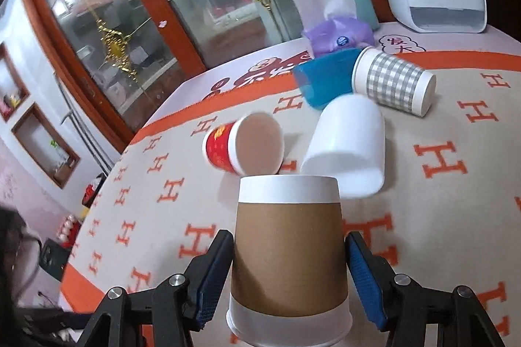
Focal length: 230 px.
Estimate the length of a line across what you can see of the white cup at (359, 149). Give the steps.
Real span ≈ 6.4 cm
Endpoints: (314, 132), (385, 159)
Span in the image = √((385 - 314)² + (159 - 132)²) = 76 px
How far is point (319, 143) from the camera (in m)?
0.176
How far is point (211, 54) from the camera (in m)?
0.714
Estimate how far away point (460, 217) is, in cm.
14.6
